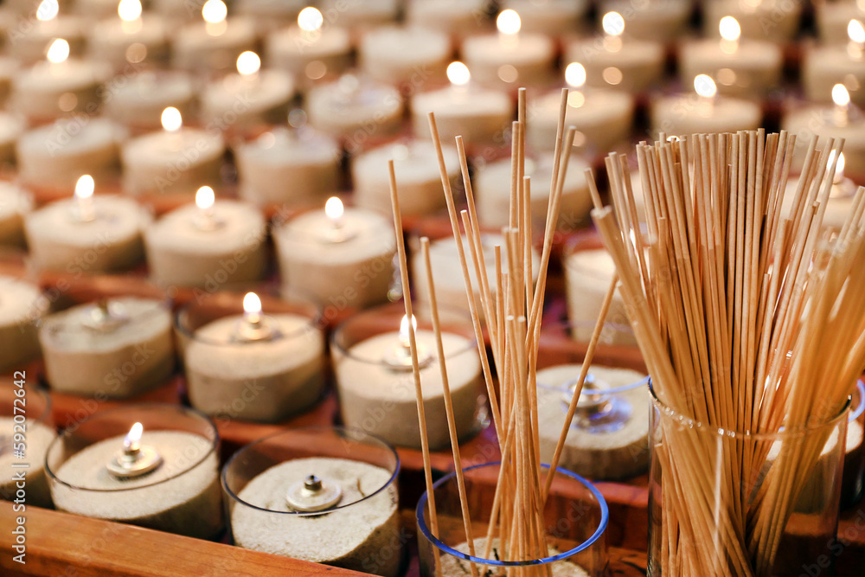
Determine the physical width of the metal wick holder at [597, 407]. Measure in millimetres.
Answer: About 35 millimetres.
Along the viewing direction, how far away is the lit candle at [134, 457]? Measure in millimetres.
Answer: About 685 millimetres.
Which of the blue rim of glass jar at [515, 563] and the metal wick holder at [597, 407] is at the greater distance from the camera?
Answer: The metal wick holder.
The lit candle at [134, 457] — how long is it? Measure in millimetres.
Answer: About 28 millimetres.
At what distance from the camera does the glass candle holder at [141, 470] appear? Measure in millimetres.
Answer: About 681 millimetres.
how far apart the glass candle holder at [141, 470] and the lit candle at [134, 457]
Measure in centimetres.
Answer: About 0.9 centimetres.
